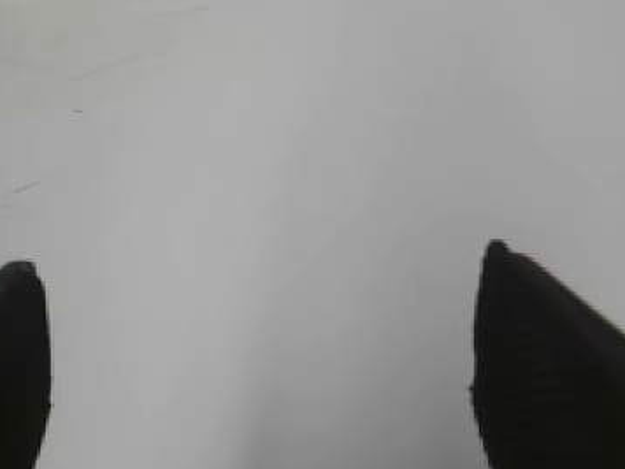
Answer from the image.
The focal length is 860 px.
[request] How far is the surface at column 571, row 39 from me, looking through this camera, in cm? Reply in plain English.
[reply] The depth is 44.1 cm.
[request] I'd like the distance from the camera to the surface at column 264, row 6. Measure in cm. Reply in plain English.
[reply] It's 44.5 cm away.
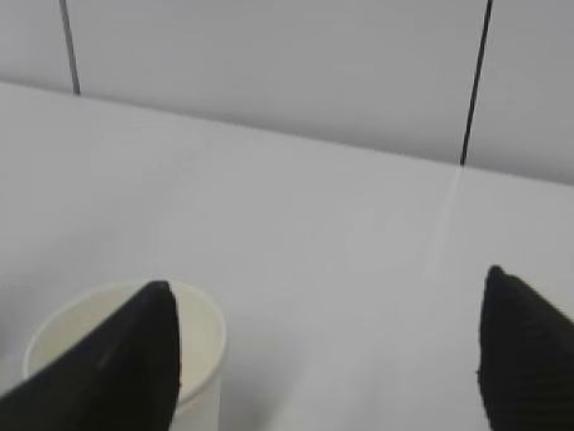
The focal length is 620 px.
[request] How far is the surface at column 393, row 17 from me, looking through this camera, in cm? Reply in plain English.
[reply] The depth is 52.1 cm.
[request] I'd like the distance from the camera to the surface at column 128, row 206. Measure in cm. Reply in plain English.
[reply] It's 51.5 cm away.
